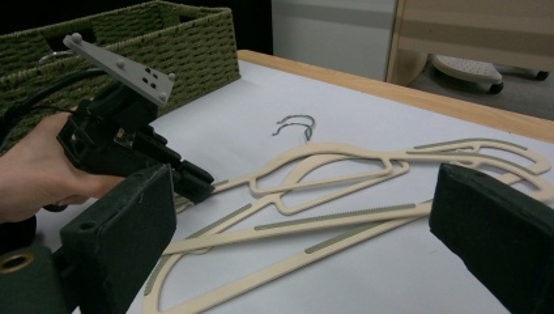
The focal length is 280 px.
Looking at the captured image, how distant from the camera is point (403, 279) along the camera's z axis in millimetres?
218

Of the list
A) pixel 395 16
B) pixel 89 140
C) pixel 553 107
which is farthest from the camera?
pixel 553 107

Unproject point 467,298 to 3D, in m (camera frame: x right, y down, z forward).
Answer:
(0.138, 0.102, 0.203)

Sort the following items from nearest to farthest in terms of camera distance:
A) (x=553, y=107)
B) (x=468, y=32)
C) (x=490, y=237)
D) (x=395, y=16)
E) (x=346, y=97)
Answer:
(x=490, y=237) → (x=346, y=97) → (x=468, y=32) → (x=395, y=16) → (x=553, y=107)

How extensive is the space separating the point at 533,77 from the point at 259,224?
6.840 feet

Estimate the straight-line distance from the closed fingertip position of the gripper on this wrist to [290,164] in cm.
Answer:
22.5

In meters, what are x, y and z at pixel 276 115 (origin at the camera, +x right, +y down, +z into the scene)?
(0.001, -0.062, 0.422)

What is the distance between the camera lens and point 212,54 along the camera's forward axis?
48.0 cm

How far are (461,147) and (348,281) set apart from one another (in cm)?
22.0

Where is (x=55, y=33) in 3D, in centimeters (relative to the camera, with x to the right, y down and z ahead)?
(-40.6, -22.9, 51.8)

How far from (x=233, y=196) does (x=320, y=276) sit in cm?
12.3

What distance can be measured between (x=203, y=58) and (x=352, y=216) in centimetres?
35.4

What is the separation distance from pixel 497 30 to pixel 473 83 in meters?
0.621

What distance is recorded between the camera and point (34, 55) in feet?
1.665

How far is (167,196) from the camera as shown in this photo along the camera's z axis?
86mm

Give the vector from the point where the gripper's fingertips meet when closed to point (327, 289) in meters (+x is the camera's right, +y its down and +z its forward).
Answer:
(0.030, 0.093, 0.105)

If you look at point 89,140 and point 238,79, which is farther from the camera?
point 238,79

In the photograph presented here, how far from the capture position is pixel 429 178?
298 mm

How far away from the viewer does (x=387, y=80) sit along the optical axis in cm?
147.8

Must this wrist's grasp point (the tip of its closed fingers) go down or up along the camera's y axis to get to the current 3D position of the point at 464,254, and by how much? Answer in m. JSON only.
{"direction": "down", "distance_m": 0.020}

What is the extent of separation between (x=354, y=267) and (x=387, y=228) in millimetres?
50

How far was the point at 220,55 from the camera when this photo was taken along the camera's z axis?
491mm

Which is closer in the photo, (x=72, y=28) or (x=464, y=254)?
(x=464, y=254)

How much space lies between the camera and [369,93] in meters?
0.491

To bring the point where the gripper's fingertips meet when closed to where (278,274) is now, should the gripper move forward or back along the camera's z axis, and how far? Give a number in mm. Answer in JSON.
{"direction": "forward", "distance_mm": 116}

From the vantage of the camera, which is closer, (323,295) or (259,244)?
(323,295)

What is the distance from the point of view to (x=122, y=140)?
0.809 ft
